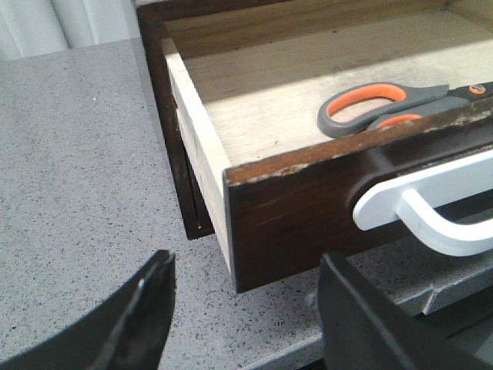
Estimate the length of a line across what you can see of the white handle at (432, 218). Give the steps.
Physical size ≈ 3.5 cm
Edge pixels: (419, 171), (442, 252)
Size in pixels = √((442 − 419)² + (252 − 171)²) = 84 px
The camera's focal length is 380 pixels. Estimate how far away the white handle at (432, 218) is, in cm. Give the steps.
Depth = focal length × physical size ÷ size in pixels = 380 × 3.5 ÷ 84 = 15.8 cm
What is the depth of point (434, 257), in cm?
32.8
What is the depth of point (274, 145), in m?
0.275
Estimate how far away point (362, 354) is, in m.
0.080
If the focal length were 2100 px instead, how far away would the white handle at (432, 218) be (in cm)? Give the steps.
Depth = focal length × physical size ÷ size in pixels = 2100 × 3.5 ÷ 84 = 87.5 cm
